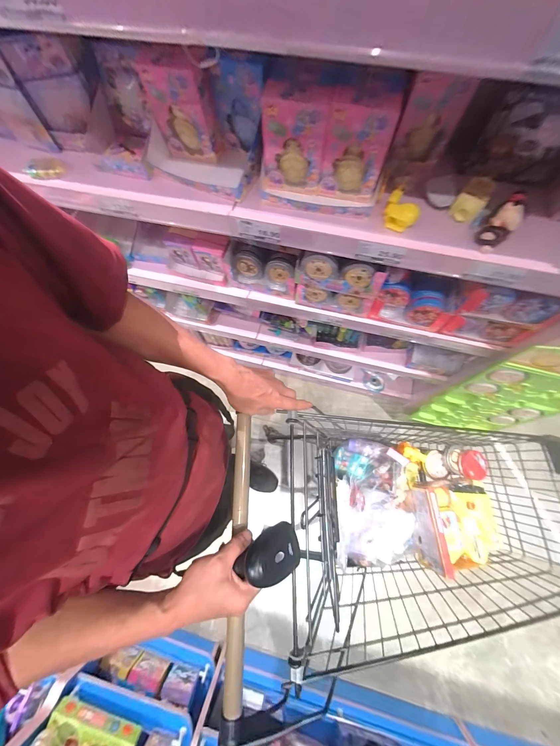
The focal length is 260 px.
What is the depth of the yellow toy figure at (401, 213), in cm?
49.8
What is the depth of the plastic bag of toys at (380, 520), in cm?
74.5
